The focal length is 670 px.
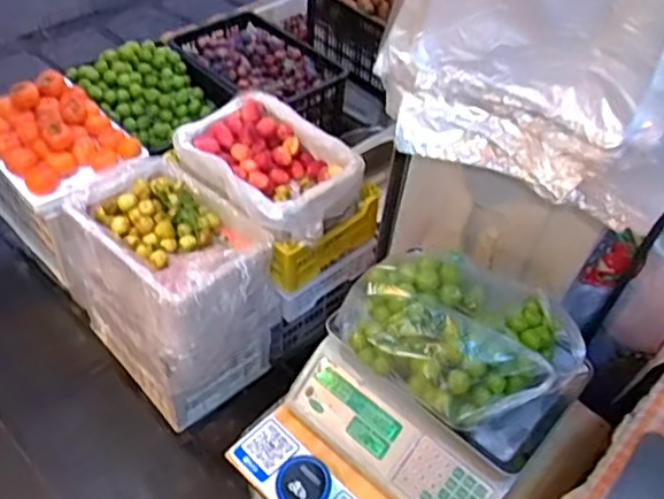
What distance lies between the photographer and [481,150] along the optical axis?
886 mm

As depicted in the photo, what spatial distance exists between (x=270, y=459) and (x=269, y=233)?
0.526m

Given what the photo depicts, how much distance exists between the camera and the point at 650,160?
74.1 cm

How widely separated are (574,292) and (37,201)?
110.2cm

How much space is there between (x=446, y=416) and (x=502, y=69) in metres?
0.434

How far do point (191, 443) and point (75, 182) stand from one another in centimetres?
64.1

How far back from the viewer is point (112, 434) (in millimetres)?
1535

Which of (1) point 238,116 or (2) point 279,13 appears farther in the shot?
(2) point 279,13

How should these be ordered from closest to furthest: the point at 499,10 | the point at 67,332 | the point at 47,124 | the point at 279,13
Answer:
the point at 499,10 → the point at 47,124 → the point at 67,332 → the point at 279,13

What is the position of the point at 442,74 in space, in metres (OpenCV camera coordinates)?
(0.134, -0.212, 0.814)

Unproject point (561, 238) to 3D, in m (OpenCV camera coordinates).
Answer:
(0.344, -0.016, 1.012)

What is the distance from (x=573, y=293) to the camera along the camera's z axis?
1113 millimetres

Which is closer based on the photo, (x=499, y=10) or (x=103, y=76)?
(x=499, y=10)

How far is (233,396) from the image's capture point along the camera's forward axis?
5.341ft

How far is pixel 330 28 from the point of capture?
2.324 meters

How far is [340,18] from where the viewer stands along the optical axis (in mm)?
2268

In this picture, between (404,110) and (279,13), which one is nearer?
(404,110)

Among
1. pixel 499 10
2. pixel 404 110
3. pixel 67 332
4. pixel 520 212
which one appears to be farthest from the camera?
pixel 67 332

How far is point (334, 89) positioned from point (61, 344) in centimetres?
100.9

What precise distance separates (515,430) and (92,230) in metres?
0.882

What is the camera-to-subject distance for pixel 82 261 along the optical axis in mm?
1441

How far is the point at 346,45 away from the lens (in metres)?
2.318

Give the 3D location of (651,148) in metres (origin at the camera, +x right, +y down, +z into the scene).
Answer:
(0.344, -0.108, 0.725)
